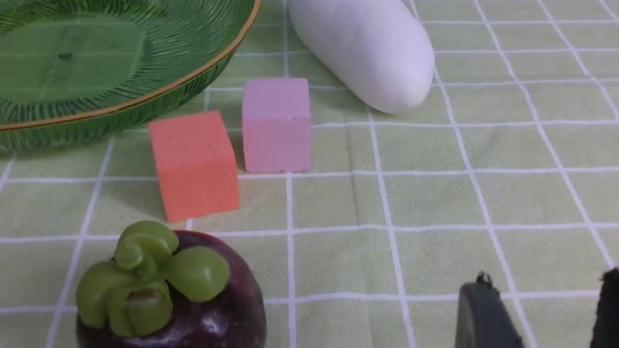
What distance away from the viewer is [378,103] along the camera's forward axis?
338 millimetres

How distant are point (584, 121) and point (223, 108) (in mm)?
207

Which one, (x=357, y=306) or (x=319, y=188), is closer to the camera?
(x=357, y=306)

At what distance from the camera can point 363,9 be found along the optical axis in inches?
13.19

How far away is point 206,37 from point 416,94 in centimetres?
14.9

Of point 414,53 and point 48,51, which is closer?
point 414,53

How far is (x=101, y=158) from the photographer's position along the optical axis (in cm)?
32.1

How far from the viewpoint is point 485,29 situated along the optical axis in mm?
422

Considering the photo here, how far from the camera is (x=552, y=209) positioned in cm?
29.8

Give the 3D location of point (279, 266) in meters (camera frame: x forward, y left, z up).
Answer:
(0.271, 0.013, -0.041)

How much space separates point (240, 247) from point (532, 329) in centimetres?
13.0

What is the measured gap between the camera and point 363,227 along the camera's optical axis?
0.943 ft

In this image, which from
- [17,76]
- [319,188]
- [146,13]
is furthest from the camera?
[146,13]

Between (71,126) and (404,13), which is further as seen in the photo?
(404,13)

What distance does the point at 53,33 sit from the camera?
0.41m

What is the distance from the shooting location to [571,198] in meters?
0.30

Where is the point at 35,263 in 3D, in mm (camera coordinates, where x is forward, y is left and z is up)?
(271, 122, -40)

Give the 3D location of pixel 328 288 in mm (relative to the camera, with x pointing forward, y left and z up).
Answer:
(262, -8, -50)

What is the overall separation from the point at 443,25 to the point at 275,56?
0.12m

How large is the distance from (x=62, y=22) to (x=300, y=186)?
0.746 ft

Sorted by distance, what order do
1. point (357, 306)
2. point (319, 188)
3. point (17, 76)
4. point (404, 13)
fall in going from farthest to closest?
point (17, 76) > point (404, 13) > point (319, 188) > point (357, 306)

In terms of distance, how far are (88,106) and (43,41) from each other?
8.4 cm

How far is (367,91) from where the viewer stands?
0.34 metres
